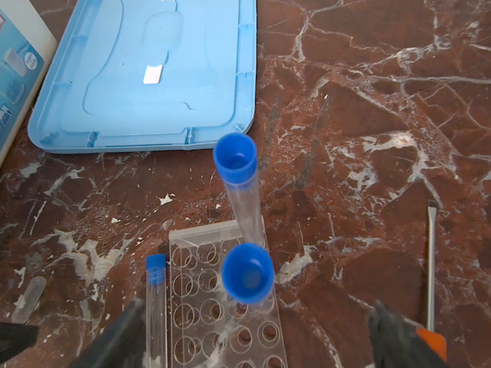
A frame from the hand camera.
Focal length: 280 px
the lid seen at column 151, row 80 L/R of the gripper:
left
fingertip-to-orange-handled screwdriver lateral offset:
12.8 cm to the right
Fingers up or down in cam image for the orange-handled screwdriver:
down
